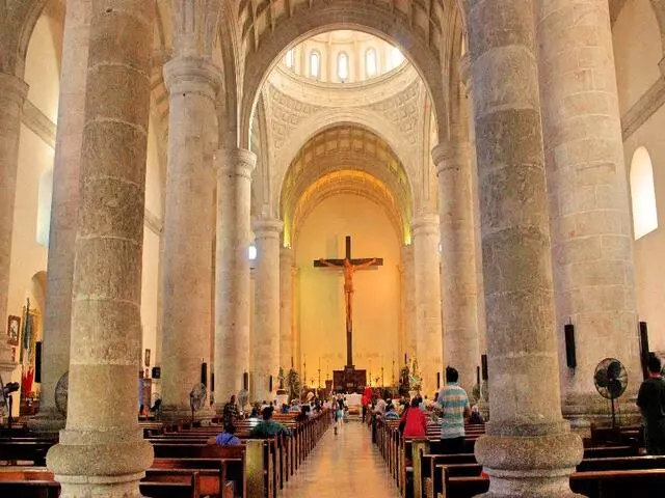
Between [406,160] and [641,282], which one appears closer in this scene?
[641,282]

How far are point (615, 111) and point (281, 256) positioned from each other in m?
30.5

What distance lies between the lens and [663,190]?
17047 mm

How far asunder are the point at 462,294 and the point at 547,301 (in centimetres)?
1364

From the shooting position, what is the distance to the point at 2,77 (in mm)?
16984

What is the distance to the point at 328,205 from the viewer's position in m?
47.7

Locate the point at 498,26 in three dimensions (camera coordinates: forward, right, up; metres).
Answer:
(6.84, 1.66, 2.23)

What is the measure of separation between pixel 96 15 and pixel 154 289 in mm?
22665

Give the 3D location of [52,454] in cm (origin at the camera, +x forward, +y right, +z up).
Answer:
(593, -243, -179)

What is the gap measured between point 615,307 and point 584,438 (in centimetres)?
203

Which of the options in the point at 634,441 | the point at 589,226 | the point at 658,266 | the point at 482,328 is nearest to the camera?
the point at 634,441

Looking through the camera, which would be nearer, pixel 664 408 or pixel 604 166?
pixel 664 408

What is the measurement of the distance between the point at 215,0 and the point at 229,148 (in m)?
6.00

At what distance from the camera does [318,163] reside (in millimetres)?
40281

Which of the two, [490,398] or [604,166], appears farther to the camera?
[604,166]

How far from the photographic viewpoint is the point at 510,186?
6.47 metres

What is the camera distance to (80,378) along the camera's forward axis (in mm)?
6191

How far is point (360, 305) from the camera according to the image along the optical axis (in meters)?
46.3

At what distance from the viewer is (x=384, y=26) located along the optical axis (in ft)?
79.3

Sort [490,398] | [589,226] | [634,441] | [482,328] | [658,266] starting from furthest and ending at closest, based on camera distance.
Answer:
[658,266] > [482,328] > [589,226] > [634,441] > [490,398]

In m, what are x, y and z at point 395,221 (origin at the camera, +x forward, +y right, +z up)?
(45.53, 4.19, 1.84)

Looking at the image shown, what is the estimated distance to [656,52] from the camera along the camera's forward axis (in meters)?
17.7

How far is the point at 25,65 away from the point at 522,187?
16.6 metres
